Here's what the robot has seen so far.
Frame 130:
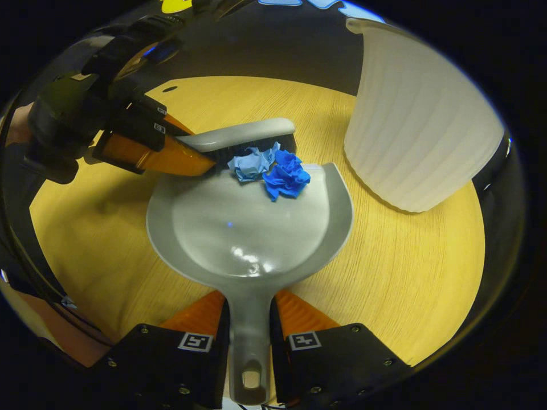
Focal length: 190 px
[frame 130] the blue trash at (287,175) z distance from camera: 18 cm
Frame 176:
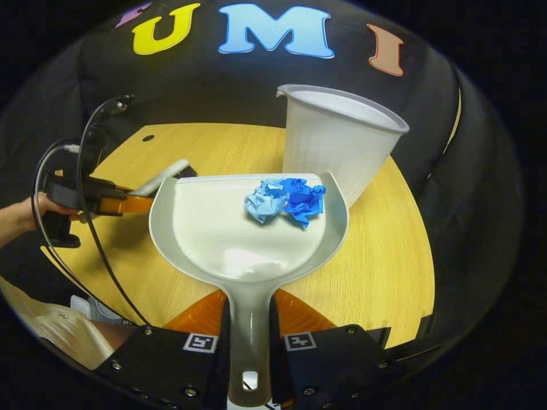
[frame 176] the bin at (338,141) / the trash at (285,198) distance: 14 cm
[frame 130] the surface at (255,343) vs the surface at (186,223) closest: the surface at (255,343)
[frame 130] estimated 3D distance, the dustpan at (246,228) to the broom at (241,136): 10 cm
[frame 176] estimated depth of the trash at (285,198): 18 cm
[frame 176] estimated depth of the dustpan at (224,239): 17 cm
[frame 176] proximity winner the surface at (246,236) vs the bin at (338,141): the surface at (246,236)
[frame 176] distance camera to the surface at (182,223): 17 cm
